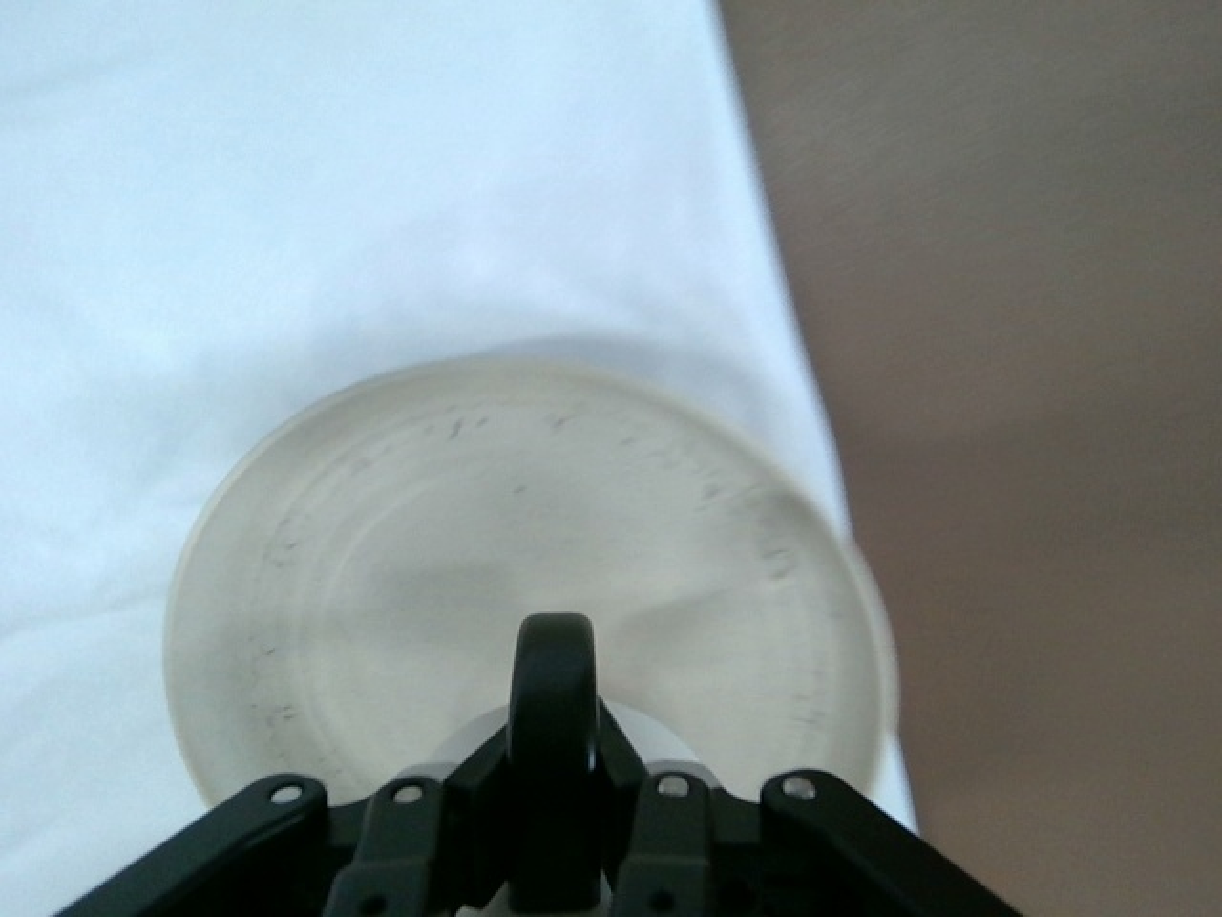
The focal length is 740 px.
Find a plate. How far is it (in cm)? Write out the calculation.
Pixel: (367, 562)
Edges: (173, 582), (868, 576)
Size in pixels = sqrt((868 - 173)^2 + (582 - 576)^2) = 695 px
True size ≈ 21.5 cm
Depth = focal length * true size / size in pixels = 740 * 21.5 / 695 = 22.9 cm
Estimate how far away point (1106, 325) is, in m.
0.217
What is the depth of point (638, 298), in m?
0.215
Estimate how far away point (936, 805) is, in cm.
26.3
